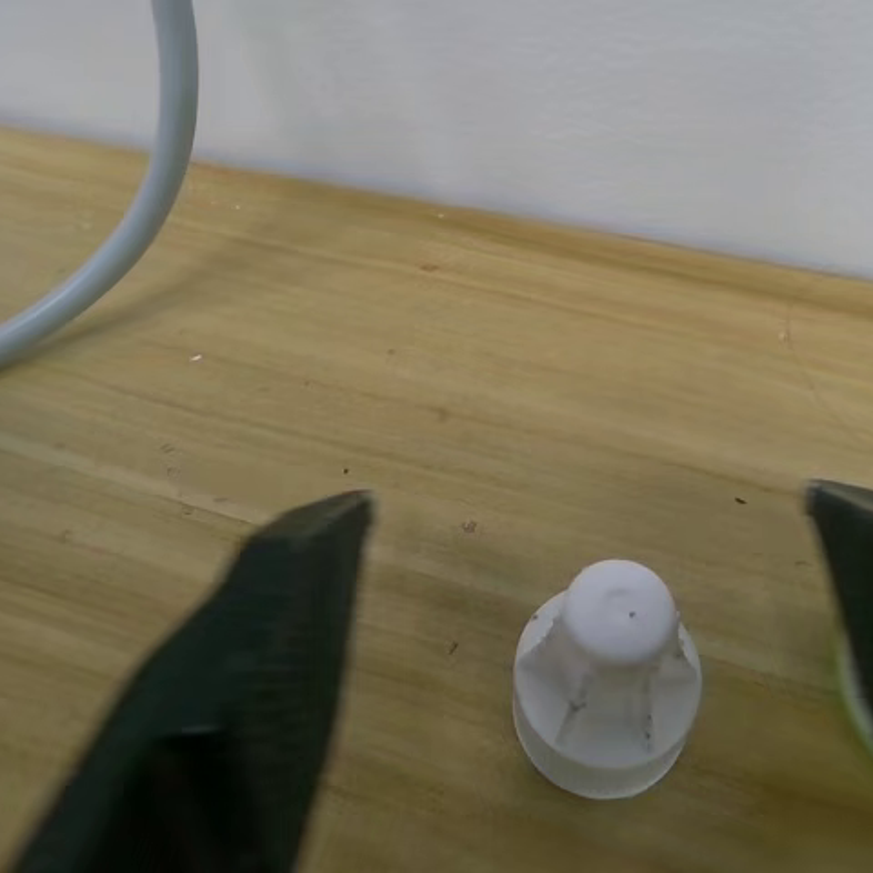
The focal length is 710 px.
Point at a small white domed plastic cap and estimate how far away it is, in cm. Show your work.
Location: (606, 677)
Edges: (513, 680), (702, 680)
Size in the image = 702 - 513 = 189 px
Physical size ~ 2.6 cm
Depth = focal length * physical size / size in the image = 710 * 2.6 / 189 = 9.8 cm
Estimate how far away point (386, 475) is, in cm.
13.4
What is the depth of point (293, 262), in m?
0.171
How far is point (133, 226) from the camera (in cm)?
15.5
